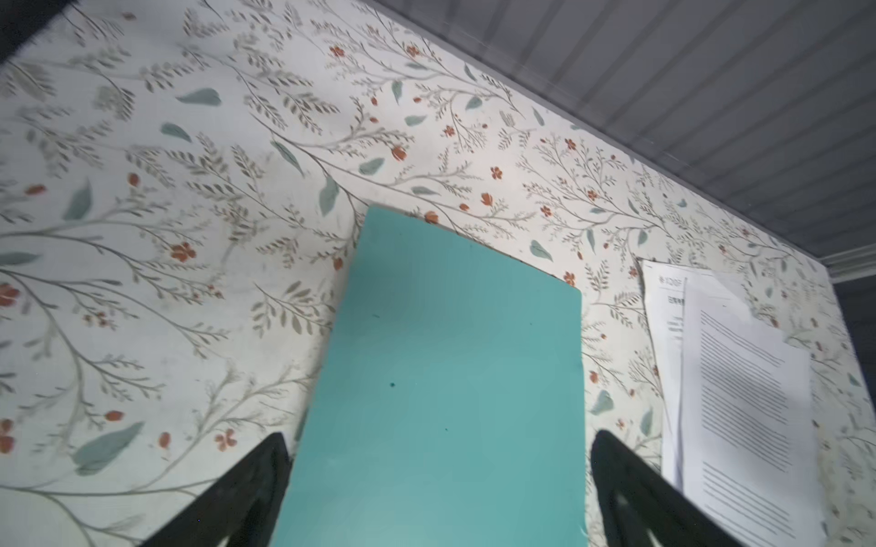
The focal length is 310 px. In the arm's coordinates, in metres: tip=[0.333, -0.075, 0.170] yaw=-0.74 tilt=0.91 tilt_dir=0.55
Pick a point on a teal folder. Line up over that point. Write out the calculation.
Teal folder: at (442, 449)
Spot straight below the gripper: (363, 428)
Gap right in the image: about 0.064 m
Gap up in the image: about -0.015 m
Image right, in the arm's axes = (cos(yaw), sin(yaw)) = (cos(-0.74), sin(-0.74)) = (0.738, -0.674)
Image up, in the arm's axes = (-sin(yaw), cos(yaw)) = (0.674, 0.738)
Move = gap right * image right + gap up * image up = 0.064 * (0.738, -0.674) + (-0.015) * (0.674, 0.738) = (0.037, -0.054) m
Goal = tip + move = (0.333, -0.075) + (0.037, -0.054) = (0.370, -0.129) m
Distance to move = sqrt(0.037^2 + (-0.054)^2) = 0.065 m
Already lined up (within 0.02 m)? 0.065 >= 0.02, so no
